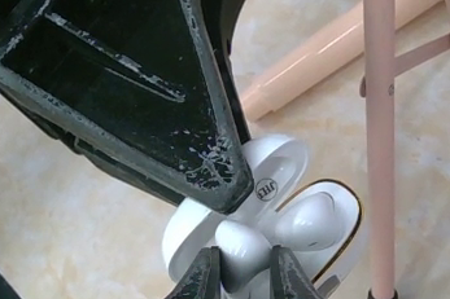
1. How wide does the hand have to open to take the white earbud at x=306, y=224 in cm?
2 centimeters
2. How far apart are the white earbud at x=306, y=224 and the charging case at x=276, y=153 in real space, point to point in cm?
2 centimeters
